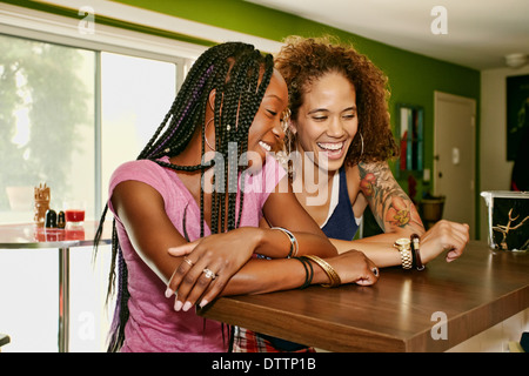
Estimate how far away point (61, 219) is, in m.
2.78
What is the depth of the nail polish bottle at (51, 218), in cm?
276.6
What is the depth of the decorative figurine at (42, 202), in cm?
295.9
